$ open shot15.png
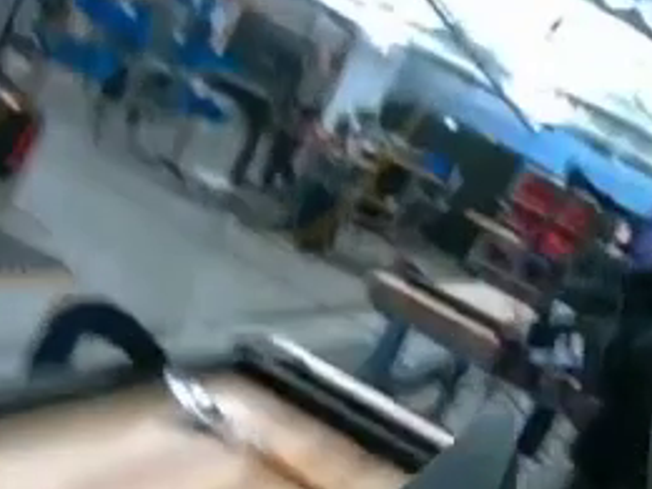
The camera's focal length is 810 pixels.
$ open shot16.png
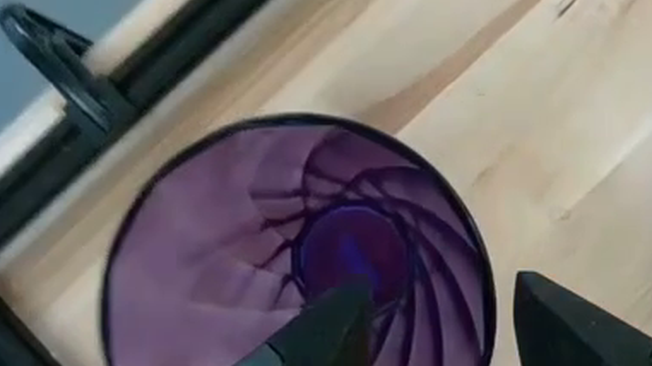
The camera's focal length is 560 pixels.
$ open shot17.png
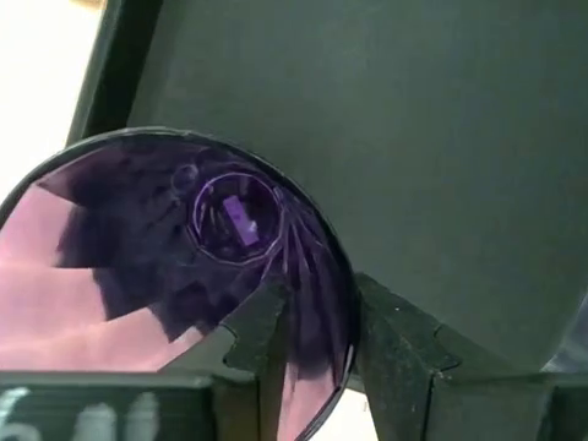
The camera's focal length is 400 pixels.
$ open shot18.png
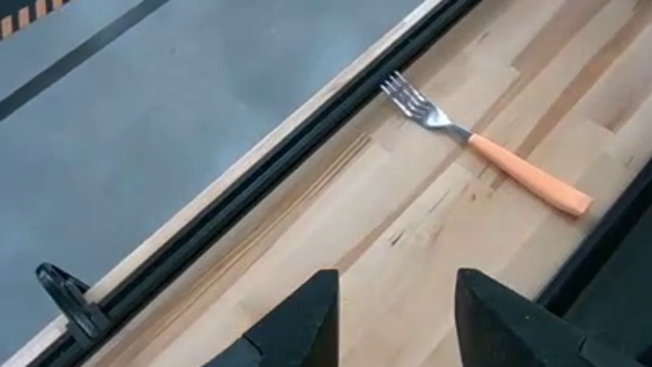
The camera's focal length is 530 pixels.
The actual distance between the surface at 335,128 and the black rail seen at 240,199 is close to 0.3 feet.
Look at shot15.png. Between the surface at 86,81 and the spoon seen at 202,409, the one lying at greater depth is the surface at 86,81.
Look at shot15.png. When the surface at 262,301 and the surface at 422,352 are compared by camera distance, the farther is the surface at 262,301.
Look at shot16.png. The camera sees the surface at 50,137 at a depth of 0.9 feet.
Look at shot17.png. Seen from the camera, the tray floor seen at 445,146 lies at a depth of 0.8 feet.
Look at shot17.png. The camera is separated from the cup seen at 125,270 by 0.4 feet.
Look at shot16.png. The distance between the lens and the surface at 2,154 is 1.0 feet.
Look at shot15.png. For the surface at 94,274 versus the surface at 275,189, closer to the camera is the surface at 94,274.
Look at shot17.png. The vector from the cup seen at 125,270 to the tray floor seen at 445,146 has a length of 0.7 feet.
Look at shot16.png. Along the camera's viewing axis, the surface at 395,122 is 0.9 feet out.
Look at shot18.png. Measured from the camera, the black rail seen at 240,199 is 1.4 feet away.
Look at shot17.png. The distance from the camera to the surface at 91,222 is 0.4 feet.
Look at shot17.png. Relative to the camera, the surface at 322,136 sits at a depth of 0.8 feet.
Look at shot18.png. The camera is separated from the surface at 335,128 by 1.6 feet.
